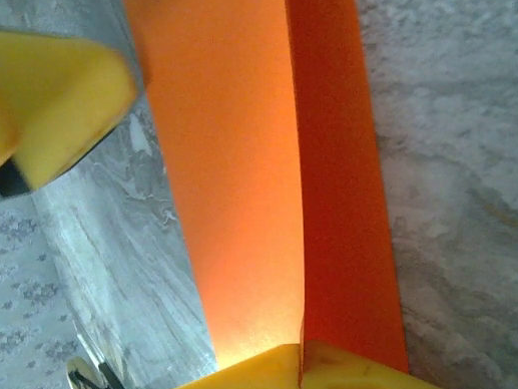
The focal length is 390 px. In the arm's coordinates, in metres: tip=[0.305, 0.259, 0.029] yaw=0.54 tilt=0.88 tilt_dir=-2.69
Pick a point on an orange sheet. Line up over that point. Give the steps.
Orange sheet: pixel (251, 60)
Spot straight below the gripper: (339, 336)
Error right in the image: about -0.026 m
Error up in the image: about 0.068 m
Image right, in the arm's axes = (cos(yaw), sin(yaw)) = (cos(0.54), sin(0.54)) = (0.858, 0.514)
Image up, in the arm's axes = (-sin(yaw), cos(yaw)) = (-0.514, 0.858)
Move = error right * image right + error up * image up = -0.026 * (0.858, 0.514) + 0.068 * (-0.514, 0.858) = (-0.057, 0.045) m
New position = tip + move = (0.305, 0.259) + (-0.057, 0.045) = (0.248, 0.304) m
Length of the move = sqrt((-0.057)^2 + 0.045^2) = 0.073 m
Lined up already (within 0.02 m)? 0.073 >= 0.02, so no
